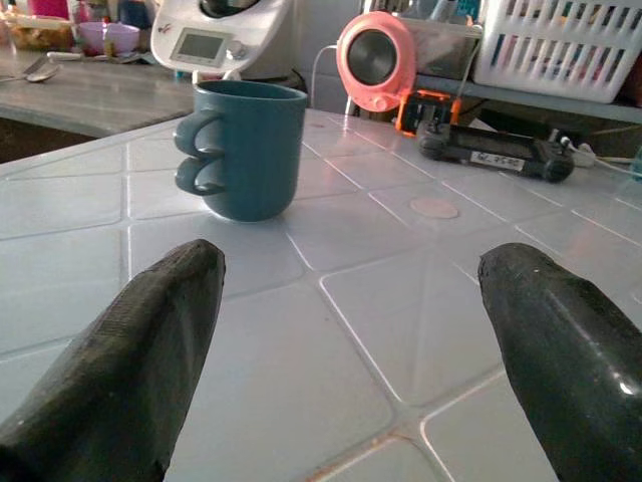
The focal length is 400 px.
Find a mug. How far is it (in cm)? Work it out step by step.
Position in the image: (242, 133)
Edge pixels: (175, 142), (298, 157)
Size in the image = √((298 − 175)² + (157 − 142)²) = 124 px
True size ≈ 8.1 cm
Distance = focal length × true size / size in the image = 400 × 8.1 / 124 = 26.1 cm
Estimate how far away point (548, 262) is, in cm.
8.3
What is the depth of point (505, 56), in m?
0.61
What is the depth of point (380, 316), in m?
0.22
